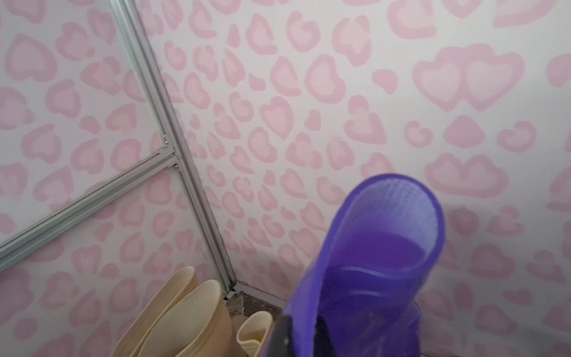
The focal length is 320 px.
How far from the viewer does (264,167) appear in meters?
0.66

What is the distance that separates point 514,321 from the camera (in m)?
0.51

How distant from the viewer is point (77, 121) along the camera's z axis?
0.61 meters

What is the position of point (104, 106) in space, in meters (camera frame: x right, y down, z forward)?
(-0.358, -0.134, 0.642)

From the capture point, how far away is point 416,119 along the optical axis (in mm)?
444

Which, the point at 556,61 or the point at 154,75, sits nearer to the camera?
the point at 556,61

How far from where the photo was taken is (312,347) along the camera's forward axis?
81mm

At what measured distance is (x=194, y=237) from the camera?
860 mm

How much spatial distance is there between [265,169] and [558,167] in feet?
1.53

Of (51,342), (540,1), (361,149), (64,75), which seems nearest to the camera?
(540,1)

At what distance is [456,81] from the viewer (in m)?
0.39

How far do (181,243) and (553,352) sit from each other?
75.1cm

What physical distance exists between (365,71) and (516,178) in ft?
0.78

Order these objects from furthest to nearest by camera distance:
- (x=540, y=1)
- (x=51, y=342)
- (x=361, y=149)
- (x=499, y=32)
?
(x=51, y=342)
(x=361, y=149)
(x=499, y=32)
(x=540, y=1)

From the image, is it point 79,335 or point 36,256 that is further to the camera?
point 79,335

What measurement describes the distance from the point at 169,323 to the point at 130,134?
377mm

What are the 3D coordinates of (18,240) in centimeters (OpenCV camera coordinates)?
(-42.5, 8.9, 53.8)

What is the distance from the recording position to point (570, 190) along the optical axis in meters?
0.38

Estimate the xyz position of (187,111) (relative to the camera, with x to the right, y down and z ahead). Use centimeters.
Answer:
(-21.4, -14.0, 71.0)

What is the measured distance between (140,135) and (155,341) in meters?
0.40

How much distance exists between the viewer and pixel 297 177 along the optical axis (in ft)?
2.05

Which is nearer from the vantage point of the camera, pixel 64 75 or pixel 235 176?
pixel 64 75

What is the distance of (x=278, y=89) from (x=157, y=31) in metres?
0.30
